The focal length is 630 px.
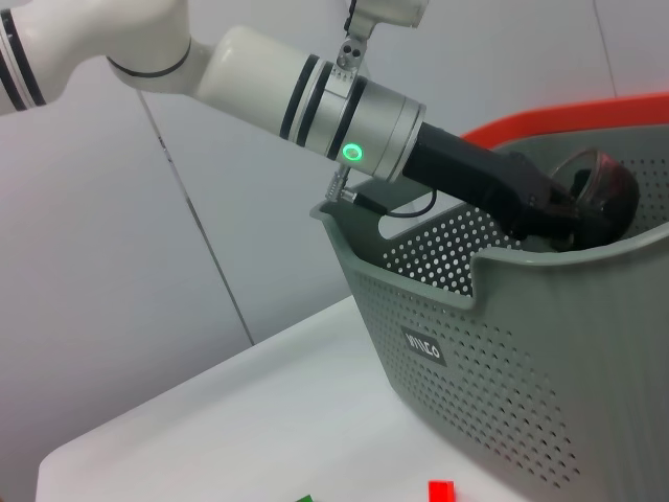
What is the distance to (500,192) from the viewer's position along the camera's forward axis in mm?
449

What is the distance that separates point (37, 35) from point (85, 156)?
42.4cm

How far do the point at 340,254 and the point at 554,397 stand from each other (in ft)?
0.768

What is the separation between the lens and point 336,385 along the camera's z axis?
0.666 metres

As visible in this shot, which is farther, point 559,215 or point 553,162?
point 553,162

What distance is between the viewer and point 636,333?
0.281 metres

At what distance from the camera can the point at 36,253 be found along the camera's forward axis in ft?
2.632

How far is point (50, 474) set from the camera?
2.369ft

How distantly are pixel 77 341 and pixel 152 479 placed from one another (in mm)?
289

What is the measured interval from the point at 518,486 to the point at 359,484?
135mm

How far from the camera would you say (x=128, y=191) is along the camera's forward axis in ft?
2.674

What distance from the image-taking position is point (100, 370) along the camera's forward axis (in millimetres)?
861

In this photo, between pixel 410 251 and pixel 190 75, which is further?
pixel 410 251

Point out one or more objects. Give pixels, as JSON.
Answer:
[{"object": "glass teacup", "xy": [601, 188]}]

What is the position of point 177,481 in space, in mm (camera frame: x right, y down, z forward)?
(-155, 215, 607)

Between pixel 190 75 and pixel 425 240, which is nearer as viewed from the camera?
pixel 190 75

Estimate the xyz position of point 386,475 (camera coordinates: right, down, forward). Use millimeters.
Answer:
(36, 173, 501)

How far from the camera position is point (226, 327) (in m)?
0.897
